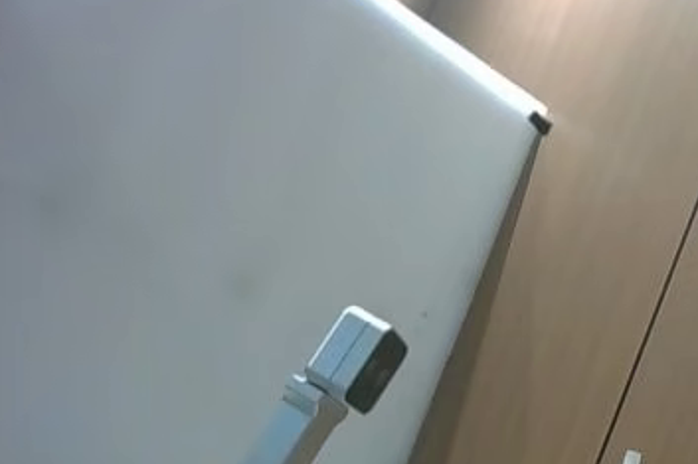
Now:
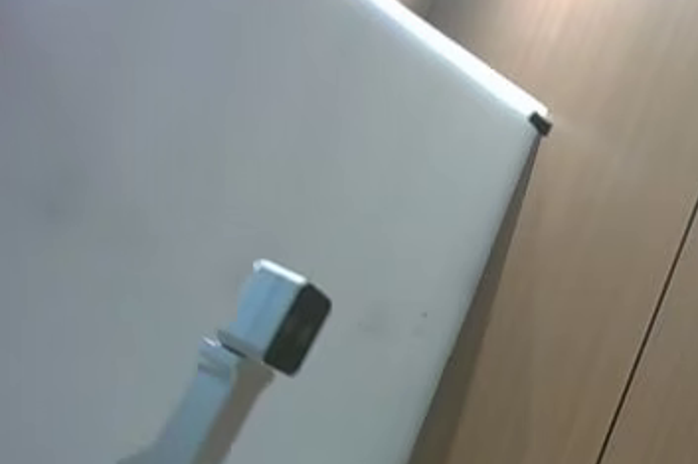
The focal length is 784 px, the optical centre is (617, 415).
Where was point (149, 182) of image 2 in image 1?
[149, 181]
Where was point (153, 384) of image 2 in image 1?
[153, 383]
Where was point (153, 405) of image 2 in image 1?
[153, 405]
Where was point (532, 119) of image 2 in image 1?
[532, 118]
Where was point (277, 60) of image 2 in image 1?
[278, 59]
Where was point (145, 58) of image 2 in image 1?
[145, 57]
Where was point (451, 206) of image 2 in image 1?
[451, 206]
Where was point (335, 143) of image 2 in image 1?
[335, 142]
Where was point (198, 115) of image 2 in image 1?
[198, 114]
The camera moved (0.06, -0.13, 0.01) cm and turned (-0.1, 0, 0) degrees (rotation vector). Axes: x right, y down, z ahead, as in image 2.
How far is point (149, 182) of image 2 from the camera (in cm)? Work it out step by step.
Match in image 1: (149, 181)
Lens distortion: small
Corrected for the turn = (149, 181) rotated by (0.1, 0, 0) degrees = (149, 180)
Shift in y = 180 - 182 = -2 px, too small to triangulate
Estimated depth ≈ 70.5 cm
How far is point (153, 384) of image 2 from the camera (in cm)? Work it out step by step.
Match in image 1: (153, 383)
Lens distortion: small
Corrected for the turn = (153, 383) rotated by (0.1, 0, 0) degrees = (153, 382)
Shift in y = 382 - 384 = -2 px, too small to triangulate
Estimated depth ≈ 75.0 cm
